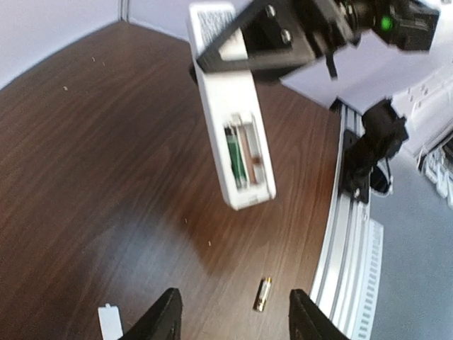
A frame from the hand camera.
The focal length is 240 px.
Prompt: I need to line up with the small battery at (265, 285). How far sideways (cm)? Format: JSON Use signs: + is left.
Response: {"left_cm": -3.8}

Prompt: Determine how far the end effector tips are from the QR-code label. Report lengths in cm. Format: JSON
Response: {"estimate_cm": 16.9}

